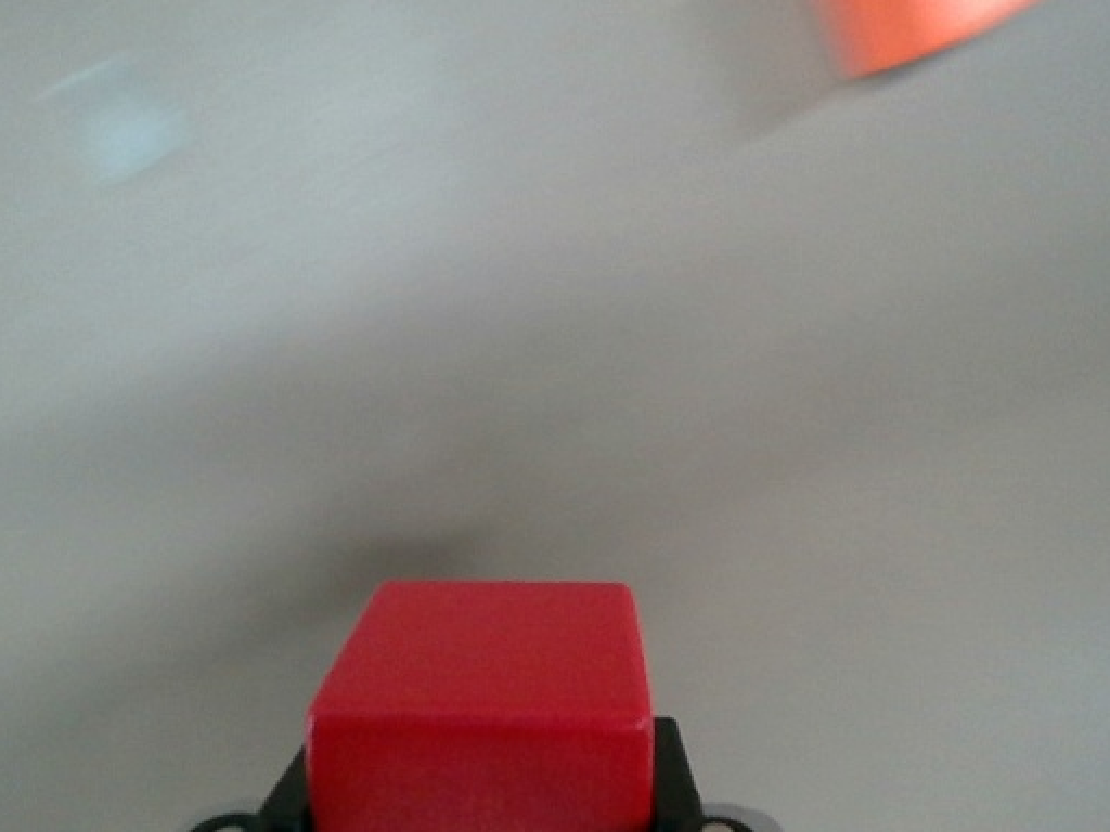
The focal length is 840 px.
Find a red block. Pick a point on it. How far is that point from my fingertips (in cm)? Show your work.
Where the fingertips would meet: pixel (496, 760), depth ≈ 16.4 cm
Red block: pixel (482, 720), depth ≈ 11.4 cm
Forward = object depth − fingertip depth = 11.4 − 16.4 = -5.0 cm
Right of the fingertips ≈ 0.1 cm
Down from the fingertips ≈ -2.5 cm
Straight-line distance = √(forward² + right² + down²) = √((-5.0)² + 0.1² + (-2.5)²) = 5.6 cm
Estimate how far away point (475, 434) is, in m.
0.28
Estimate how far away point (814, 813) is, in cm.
34.6
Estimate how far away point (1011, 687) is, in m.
0.36
